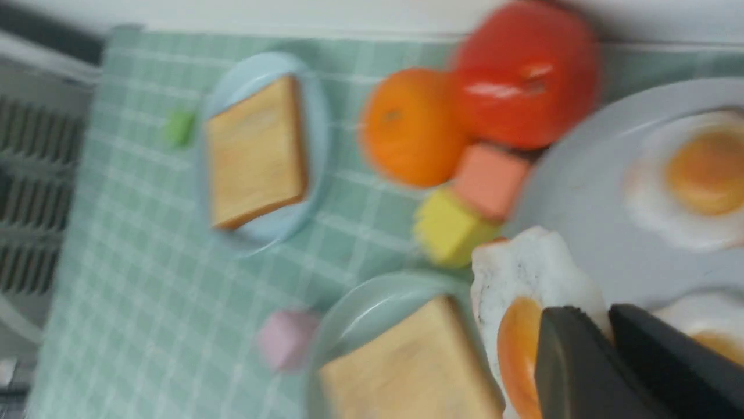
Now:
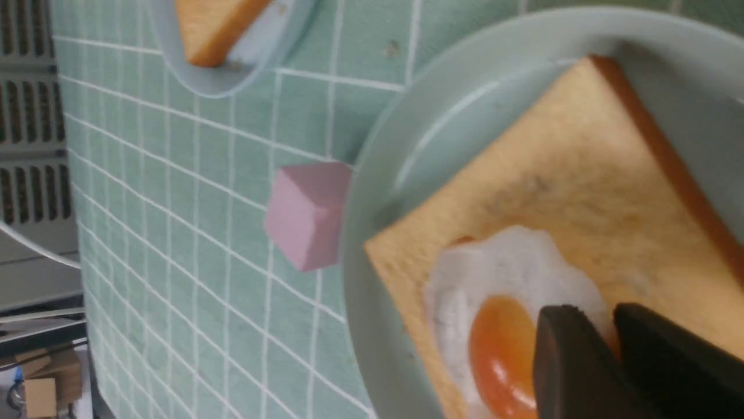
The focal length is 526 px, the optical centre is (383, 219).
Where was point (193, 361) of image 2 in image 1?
out of view
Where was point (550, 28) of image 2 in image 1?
[424, 281]
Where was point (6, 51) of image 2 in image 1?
[35, 158]
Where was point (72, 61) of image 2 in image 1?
[96, 182]
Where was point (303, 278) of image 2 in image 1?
[263, 382]
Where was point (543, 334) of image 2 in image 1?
on the gripper
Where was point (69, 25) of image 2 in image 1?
[103, 156]
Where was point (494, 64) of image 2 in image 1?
[399, 288]
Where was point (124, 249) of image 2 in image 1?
[101, 337]
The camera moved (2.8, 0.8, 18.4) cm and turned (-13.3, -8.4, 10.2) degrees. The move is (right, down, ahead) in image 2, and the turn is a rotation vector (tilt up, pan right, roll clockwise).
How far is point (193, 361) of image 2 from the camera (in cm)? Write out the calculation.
In image 1: out of view, so can't triangulate
Depth by eye ~ 43.1 cm
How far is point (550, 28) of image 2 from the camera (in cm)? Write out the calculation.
In image 1: (424, 281)
Lens distortion: small
Without the rotation = (424, 281) rotated by (13.3, 8.4, -10.2) degrees = (503, 143)
Shift in y = 143 - 28 = 115 px
Pixels from centre = 143 - 219 = -76 px
Depth = (focal length * move down - pixels from centre * move ahead) / shift = (526 * 0.8 - (-76) * 18.4) / 115 = (420.8 - (-1398.4)) / 115 = 1819.2 / 115 = 15.8 cm
